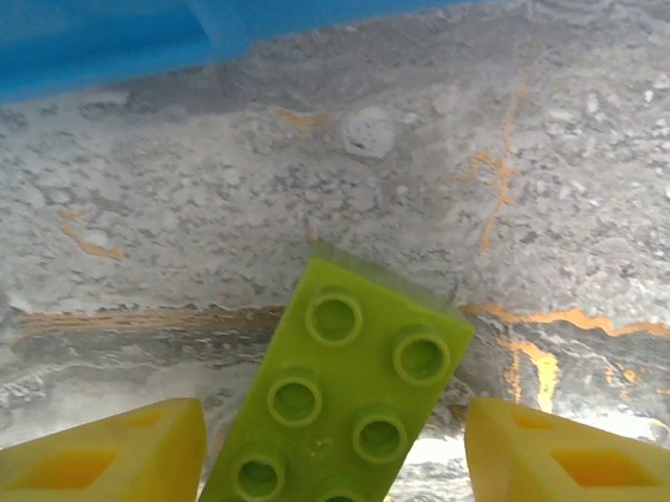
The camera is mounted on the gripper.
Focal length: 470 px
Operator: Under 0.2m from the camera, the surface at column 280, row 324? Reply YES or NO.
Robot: YES
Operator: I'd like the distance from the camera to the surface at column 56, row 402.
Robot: 0.105m
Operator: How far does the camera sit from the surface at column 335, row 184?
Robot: 0.097m
